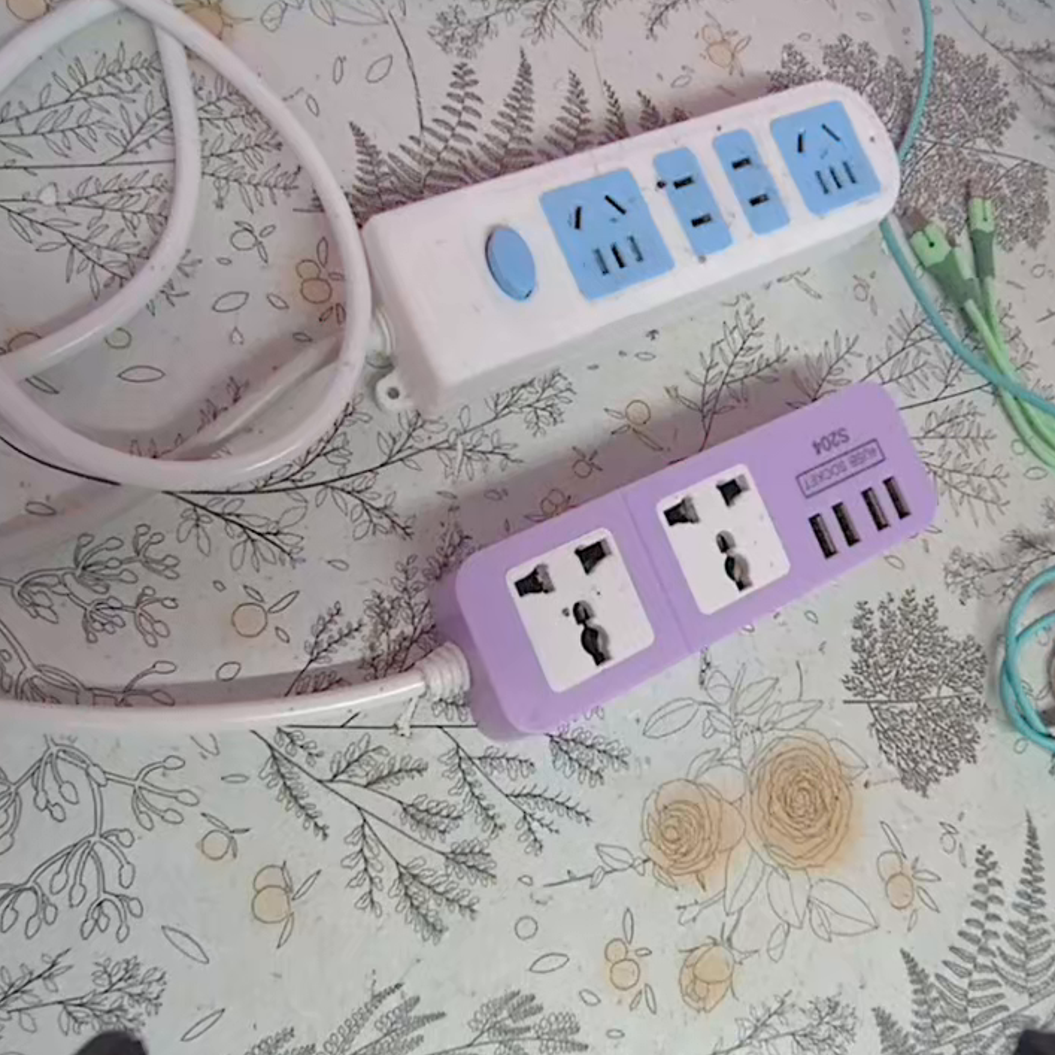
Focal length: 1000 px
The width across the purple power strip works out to five centimetres.
